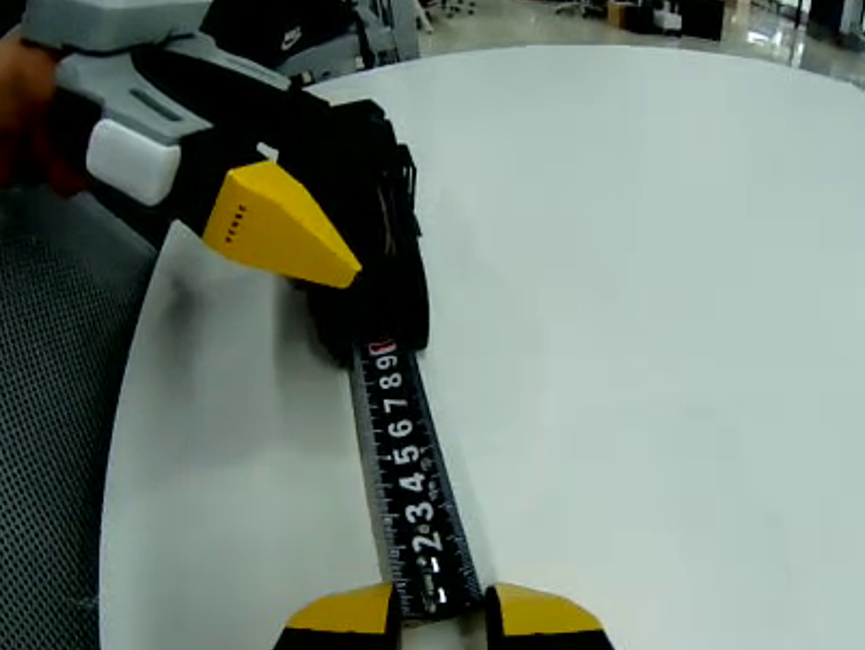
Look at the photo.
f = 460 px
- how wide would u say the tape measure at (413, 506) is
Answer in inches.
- 1.0 inches
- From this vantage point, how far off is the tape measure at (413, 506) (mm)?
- 130 millimeters
